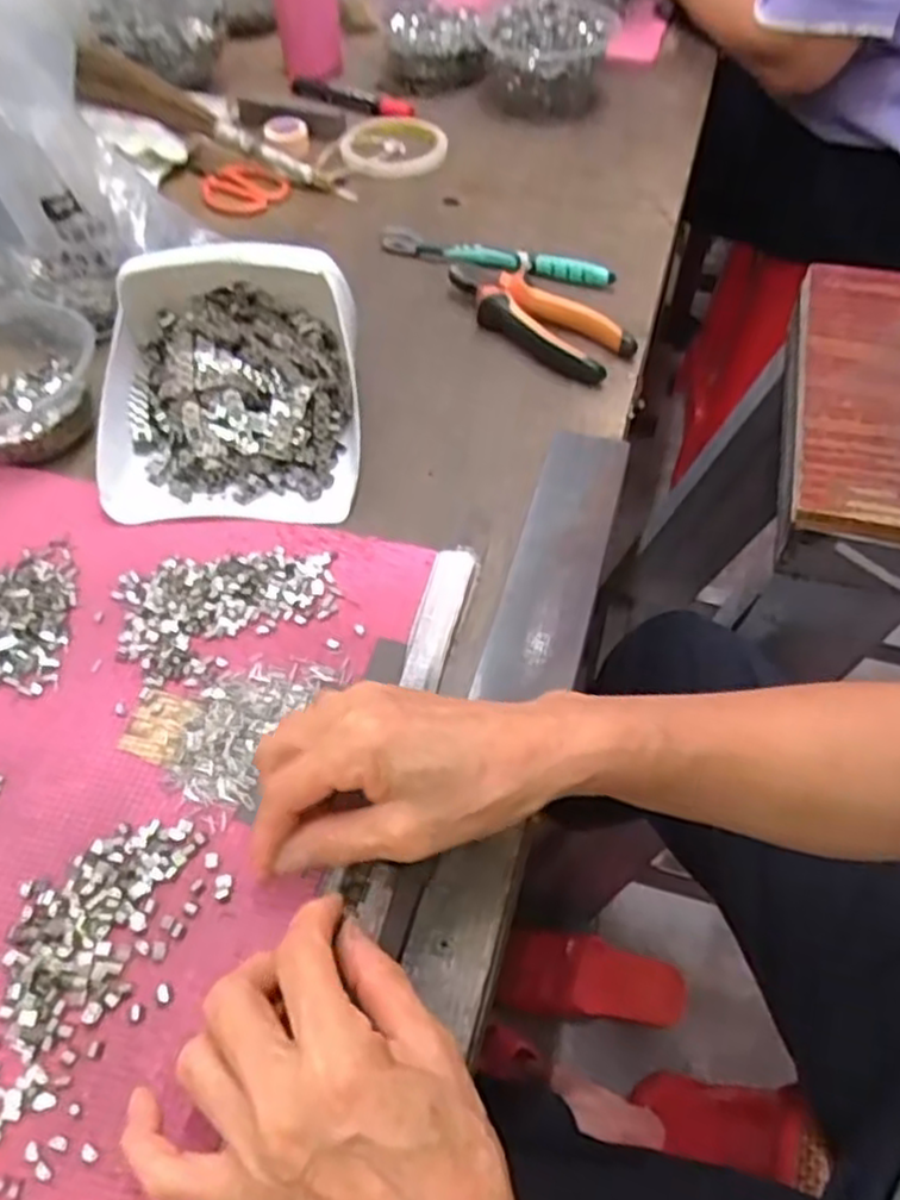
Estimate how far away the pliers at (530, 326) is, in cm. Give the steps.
Edges: (449, 267), (632, 359)
Actual size parallel to the image plane: about 14.6 cm
Size in pixels = sqrt((632 - 449)^2 + (359 - 267)^2) = 205 px
Focal length: about 860 px
Distance from the camera = focal length * actual size / size in pixels = 860 * 14.6 / 205 = 61.2 cm
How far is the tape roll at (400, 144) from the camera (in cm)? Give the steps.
Edges: (338, 148), (448, 148)
Actual size parallel to the image plane: about 10.2 cm
Size in pixels = 448 - 338 = 110 px
Distance from the camera = focal length * actual size / size in pixels = 860 * 10.2 / 110 = 79.7 cm
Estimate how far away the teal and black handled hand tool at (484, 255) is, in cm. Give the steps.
Edges: (380, 238), (615, 279)
Actual size parallel to the image plane: about 18.7 cm
Size in pixels = sqrt((615 - 380)^2 + (279 - 238)^2) = 239 px
Distance from the camera = focal length * actual size / size in pixels = 860 * 18.7 / 239 = 67.3 cm
